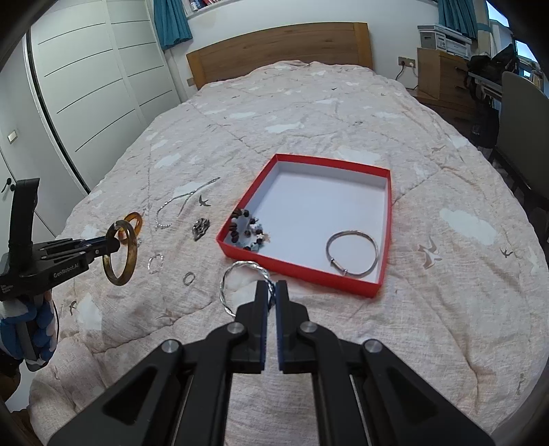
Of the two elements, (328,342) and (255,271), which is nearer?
(328,342)

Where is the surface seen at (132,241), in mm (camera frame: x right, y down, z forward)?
(-147, 11, 189)

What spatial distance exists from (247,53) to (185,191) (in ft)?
5.348

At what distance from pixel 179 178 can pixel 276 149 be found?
9.55 inches

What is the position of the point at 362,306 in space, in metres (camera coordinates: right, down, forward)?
(0.100, 0.082, 0.204)

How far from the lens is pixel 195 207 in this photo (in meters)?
0.373

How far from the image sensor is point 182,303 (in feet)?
0.843

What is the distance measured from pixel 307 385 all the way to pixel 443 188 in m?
0.380

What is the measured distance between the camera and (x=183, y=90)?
164.8 cm

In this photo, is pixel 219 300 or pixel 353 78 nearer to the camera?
pixel 219 300

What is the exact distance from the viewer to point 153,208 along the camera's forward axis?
0.410 meters

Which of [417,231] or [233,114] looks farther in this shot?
[233,114]

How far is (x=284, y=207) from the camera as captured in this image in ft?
1.081

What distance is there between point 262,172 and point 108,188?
632mm

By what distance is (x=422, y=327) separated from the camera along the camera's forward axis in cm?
16.7

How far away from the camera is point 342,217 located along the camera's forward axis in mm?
295

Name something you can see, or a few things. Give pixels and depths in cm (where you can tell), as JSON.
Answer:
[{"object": "twisted silver bangle", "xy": [240, 274]}, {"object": "box", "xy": [309, 278], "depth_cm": 22.9}]

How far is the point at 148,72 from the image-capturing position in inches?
46.92
